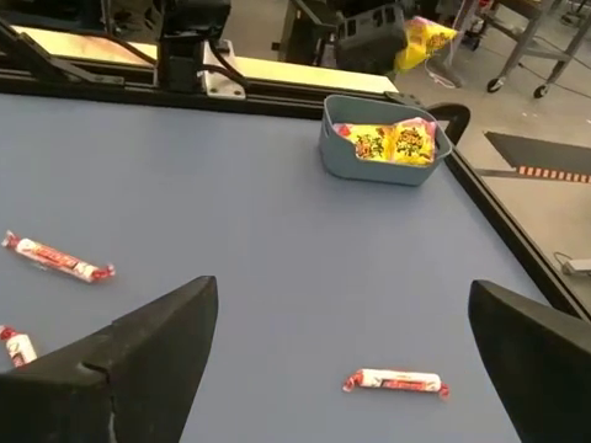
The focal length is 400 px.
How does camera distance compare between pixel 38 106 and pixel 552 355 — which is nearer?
pixel 552 355

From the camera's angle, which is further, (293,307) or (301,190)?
(301,190)

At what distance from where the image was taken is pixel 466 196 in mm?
514

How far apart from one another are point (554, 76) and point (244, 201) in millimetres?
4182

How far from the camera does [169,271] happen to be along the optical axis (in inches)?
12.98

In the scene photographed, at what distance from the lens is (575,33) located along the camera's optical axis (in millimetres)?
3788

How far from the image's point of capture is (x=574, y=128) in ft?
10.630

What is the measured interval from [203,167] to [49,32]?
0.356 meters

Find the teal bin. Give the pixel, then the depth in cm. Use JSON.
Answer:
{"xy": [387, 147], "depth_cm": 48.5}

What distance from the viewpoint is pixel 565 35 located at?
148.55 inches

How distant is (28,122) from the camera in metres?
0.425

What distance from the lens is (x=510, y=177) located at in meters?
2.377

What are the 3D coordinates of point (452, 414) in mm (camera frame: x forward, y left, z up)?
(293, -118, -145)

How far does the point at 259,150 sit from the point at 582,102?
4.449 meters

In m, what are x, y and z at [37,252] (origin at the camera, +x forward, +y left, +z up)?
(0.307, 0.195, -0.024)

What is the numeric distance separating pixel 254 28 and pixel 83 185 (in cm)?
290.2

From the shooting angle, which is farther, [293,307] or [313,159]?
[313,159]

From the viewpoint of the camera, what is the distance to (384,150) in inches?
18.92
